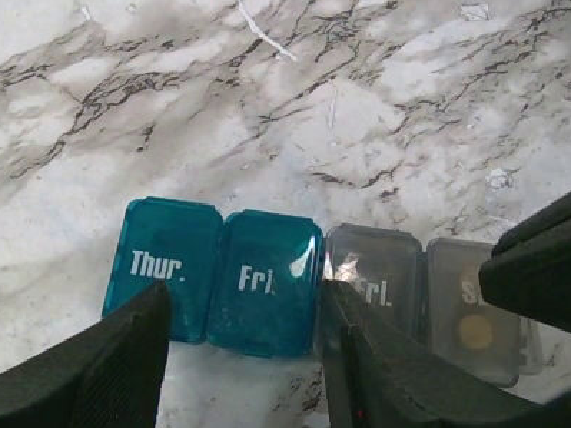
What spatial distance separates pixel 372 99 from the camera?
0.659 ft

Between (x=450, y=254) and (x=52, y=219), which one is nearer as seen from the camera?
(x=450, y=254)

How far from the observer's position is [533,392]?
0.17 m

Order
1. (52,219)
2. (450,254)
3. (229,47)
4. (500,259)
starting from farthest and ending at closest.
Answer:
(229,47)
(52,219)
(450,254)
(500,259)

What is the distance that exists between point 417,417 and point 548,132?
0.17 metres

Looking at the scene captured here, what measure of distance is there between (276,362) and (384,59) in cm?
11.5

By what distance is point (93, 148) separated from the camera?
191 millimetres

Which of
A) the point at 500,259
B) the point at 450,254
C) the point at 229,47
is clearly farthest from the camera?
the point at 229,47

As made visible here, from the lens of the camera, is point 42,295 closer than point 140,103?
Yes

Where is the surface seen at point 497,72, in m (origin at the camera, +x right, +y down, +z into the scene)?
(0.077, -0.052, 0.206)

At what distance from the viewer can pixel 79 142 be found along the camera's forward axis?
0.627 feet

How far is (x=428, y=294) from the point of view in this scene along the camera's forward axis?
15.6 cm

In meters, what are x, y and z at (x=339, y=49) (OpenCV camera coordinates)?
(0.020, -0.060, 0.207)

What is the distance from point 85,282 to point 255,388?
2.48 inches

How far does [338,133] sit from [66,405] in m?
0.14

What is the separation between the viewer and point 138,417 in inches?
4.37

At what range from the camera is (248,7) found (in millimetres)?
212

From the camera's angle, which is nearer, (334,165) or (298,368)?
(298,368)

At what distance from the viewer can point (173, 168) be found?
18.9 cm

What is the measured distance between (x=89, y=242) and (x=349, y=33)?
11.9 centimetres

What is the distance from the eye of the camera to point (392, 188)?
19.0 cm

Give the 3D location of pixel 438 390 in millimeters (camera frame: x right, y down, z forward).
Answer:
(21, 24, 77)
